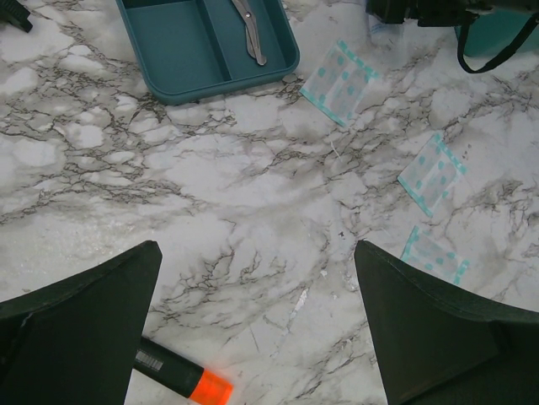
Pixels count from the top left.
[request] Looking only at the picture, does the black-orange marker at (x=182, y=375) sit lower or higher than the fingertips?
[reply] In the picture, the black-orange marker at (x=182, y=375) appears lower than the fingertips.
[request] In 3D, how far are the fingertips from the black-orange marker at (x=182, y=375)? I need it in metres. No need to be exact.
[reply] Something like 0.20 m.
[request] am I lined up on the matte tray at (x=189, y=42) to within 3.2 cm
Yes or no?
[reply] no
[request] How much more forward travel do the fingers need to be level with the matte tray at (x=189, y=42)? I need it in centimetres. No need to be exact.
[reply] 26 cm ahead.
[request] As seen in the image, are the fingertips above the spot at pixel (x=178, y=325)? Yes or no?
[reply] Yes.
